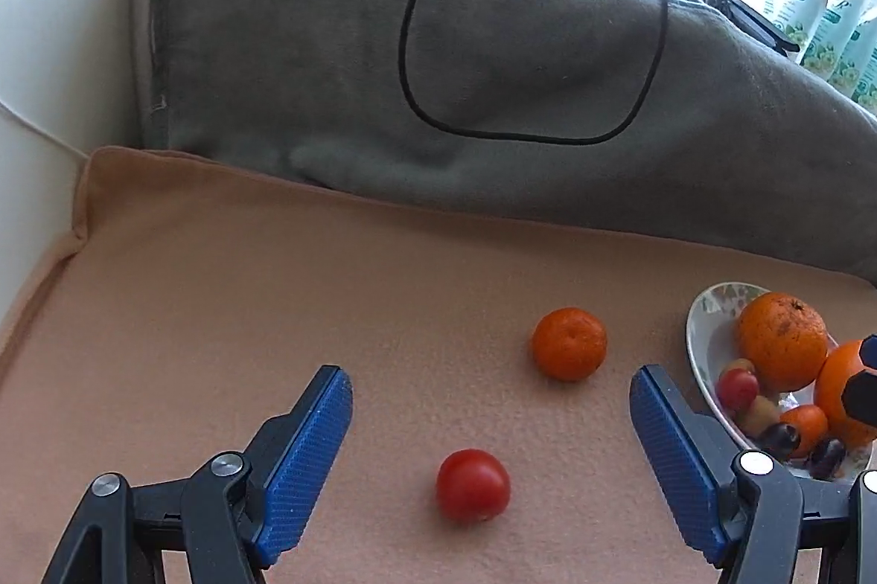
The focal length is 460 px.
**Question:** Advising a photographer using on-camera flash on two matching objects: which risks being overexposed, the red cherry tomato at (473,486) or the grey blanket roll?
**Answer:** the red cherry tomato

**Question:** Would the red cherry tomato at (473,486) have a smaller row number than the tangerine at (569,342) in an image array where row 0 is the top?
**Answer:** no

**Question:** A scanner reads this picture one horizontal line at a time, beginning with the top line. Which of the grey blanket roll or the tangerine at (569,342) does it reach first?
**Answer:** the grey blanket roll

